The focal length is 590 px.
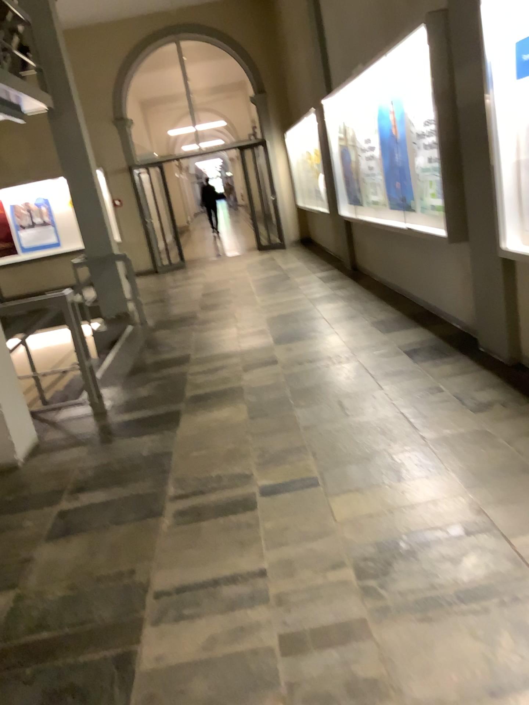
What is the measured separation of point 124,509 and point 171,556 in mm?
565

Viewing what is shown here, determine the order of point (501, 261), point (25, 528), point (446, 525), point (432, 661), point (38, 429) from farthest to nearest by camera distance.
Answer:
point (38, 429) → point (501, 261) → point (25, 528) → point (446, 525) → point (432, 661)

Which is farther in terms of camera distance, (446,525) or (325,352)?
(325,352)

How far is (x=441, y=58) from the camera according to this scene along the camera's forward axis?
3.81m

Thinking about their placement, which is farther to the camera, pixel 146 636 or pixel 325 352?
pixel 325 352

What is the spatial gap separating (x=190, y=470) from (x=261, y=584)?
1.10m

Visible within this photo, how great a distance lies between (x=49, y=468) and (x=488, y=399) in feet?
8.63

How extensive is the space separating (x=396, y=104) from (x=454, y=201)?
51.9 inches

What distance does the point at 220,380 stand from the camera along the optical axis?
4598mm

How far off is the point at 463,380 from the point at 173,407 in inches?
78.3

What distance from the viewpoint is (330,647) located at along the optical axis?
1822mm

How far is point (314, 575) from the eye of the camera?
2.16 meters

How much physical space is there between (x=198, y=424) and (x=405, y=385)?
1363 mm

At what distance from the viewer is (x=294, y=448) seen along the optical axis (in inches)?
127

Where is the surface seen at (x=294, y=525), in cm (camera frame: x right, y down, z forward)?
(12, 75, 250)

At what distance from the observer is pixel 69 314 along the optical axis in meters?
4.55

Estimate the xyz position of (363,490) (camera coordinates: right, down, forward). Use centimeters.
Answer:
(45, 64, 267)

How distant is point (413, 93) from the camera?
4484 mm

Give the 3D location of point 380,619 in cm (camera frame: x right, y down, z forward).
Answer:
(37, 87, 189)

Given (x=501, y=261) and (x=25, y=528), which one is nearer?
(x=25, y=528)

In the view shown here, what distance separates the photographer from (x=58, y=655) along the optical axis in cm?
203

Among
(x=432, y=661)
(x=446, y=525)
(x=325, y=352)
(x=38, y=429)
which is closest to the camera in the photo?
(x=432, y=661)

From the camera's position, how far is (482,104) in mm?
3324
